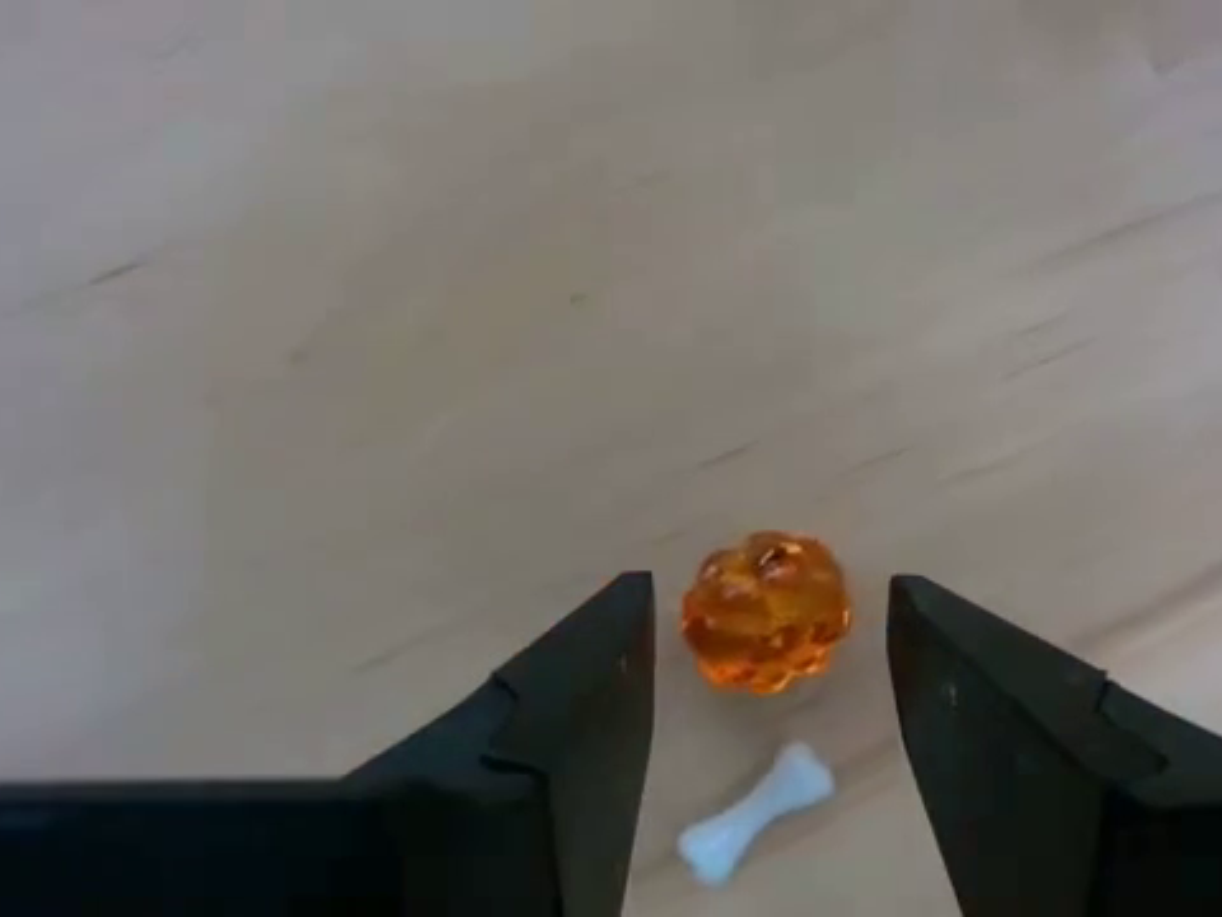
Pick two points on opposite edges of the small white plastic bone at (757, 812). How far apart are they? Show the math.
Physical size ≈ 2.7 cm
Opposite edges: (688, 870), (821, 760)
Size in pixels = √((821 − 688)² + (870 − 760)²) = 173 px
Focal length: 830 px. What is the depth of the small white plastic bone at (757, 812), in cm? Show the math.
Depth = focal length × physical size / size in pixels = 830 × 2.7 / 173 = 13.0 cm
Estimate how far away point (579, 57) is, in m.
0.10
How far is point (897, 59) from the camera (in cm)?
10.6
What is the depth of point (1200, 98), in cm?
11.4
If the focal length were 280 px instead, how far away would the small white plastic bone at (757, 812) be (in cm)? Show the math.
Depth = focal length × physical size / size in pixels = 280 × 2.7 / 173 = 4.4 cm
